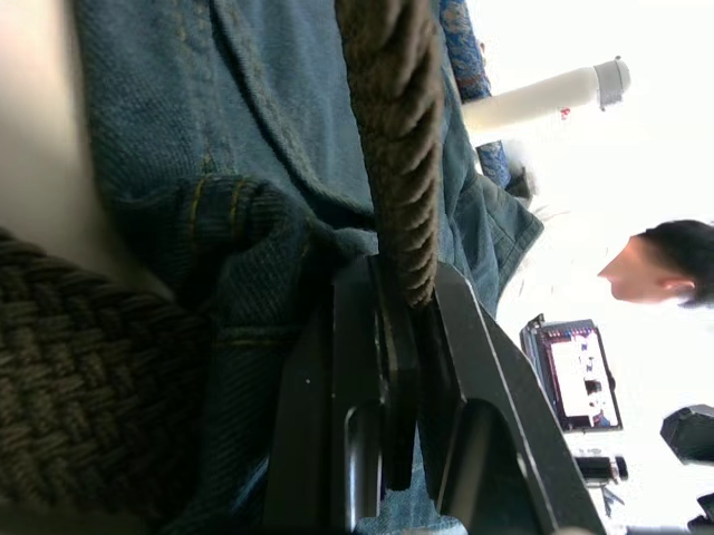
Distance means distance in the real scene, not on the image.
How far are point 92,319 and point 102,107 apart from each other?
4.2 cm

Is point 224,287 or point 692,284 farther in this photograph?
point 692,284

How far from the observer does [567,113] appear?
61.0cm

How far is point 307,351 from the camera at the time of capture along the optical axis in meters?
0.07

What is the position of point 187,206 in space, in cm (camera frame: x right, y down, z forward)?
(-3.0, -1.1, 7.9)

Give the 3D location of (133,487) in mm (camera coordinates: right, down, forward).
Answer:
(-35, 35, 68)

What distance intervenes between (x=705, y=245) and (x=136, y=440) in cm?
112.0

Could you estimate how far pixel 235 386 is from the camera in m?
0.07

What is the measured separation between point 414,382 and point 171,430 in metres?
0.04

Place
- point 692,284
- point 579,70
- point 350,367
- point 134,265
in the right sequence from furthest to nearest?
1. point 692,284
2. point 579,70
3. point 134,265
4. point 350,367

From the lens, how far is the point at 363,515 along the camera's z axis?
0.202ft

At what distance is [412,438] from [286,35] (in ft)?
0.46

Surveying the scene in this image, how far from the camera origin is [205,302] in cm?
8.7

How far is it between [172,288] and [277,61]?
95 millimetres

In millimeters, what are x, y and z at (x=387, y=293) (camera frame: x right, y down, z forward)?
(5, 4, 72)

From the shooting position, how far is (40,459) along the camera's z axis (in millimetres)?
62

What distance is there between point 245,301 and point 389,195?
3.0 centimetres

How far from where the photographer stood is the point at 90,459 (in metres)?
0.07

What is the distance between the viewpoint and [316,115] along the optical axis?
0.16 m

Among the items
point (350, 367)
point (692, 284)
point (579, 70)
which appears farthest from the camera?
point (692, 284)

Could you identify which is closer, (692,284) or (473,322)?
(473,322)

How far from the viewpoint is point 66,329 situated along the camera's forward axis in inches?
2.69

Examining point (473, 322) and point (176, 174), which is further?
point (176, 174)
